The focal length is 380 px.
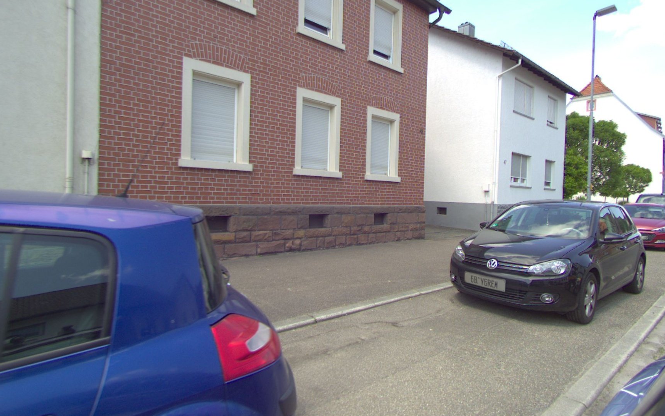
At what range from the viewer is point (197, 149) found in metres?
6.98

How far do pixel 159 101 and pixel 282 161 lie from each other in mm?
2685

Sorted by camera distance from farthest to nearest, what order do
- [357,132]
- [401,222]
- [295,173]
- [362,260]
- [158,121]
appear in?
[401,222], [357,132], [295,173], [362,260], [158,121]

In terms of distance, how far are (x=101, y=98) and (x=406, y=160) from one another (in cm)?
779

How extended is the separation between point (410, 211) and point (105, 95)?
26.6 ft

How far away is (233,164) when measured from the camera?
7270 millimetres

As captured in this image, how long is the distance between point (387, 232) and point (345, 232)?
1623mm

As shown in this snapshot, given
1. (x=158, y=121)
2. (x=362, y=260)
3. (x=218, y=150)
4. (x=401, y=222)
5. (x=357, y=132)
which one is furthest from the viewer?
(x=401, y=222)

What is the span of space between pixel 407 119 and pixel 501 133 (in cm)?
608

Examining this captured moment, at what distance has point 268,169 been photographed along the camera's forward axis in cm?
787

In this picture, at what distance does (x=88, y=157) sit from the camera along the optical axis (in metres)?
5.63

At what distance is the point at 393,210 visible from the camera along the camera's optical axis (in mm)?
10675

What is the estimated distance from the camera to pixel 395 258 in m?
8.08

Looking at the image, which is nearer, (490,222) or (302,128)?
(490,222)

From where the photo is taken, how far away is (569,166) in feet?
68.0

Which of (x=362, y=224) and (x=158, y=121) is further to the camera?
(x=362, y=224)

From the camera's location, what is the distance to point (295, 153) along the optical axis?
27.3 ft

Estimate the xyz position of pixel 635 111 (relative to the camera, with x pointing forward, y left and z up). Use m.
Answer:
(41.46, -32.46, 9.91)

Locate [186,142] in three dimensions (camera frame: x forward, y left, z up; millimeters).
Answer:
(6671, 2564, 1106)

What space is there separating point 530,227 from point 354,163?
470 centimetres

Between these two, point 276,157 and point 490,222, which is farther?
point 276,157

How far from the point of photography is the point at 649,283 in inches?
282

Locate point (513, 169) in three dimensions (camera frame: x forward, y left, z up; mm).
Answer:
(16202, -7601, 1540)
